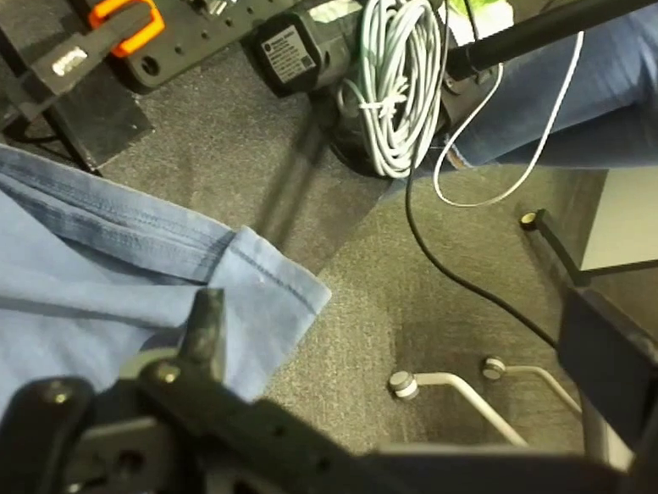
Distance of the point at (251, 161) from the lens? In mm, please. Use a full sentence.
The z-distance from the camera to the point at (251, 161) is 398 mm.

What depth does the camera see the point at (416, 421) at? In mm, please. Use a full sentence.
Seen from the camera, the point at (416, 421) lies at a depth of 1722 mm.

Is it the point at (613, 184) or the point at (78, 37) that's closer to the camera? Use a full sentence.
Of the point at (613, 184) and the point at (78, 37), the shallower in depth is the point at (78, 37).

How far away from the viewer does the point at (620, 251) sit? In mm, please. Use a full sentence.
In camera coordinates, the point at (620, 251) has a depth of 2737 mm.

